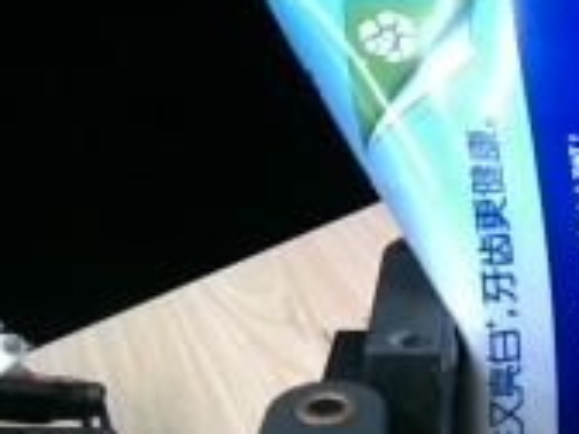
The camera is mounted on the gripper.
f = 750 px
**What margin of depth does the spot at column 32, row 415 have over the spot at column 463, row 129 (millimetres)? A rough figure will do.**
The spot at column 32, row 415 is 256 millimetres farther back.

**What margin of depth does the spot at column 156, row 322 have over the spot at column 380, row 380 (millimetres)? A rough figure will do.**
The spot at column 156, row 322 is 413 millimetres farther back.

**Depth estimate for the spot at column 494, row 22, please. Give it in millimetres. A rough figure will do.**
It's about 78 millimetres away.

**From the camera, how far is the spot at column 480, row 25 (millimetres)? A rough figure will do.**
The depth is 79 millimetres.

**What's the depth to the spot at column 484, row 235 (millimetres)? A rough figure will do.**
Depth: 79 millimetres.

